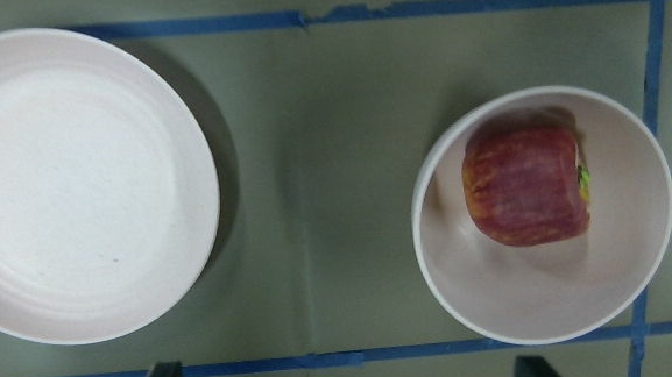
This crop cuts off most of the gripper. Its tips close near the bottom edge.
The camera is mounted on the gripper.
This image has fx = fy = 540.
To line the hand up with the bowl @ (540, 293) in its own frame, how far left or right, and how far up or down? 14.4 cm right, then 3.8 cm down
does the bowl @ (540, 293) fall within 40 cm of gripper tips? yep
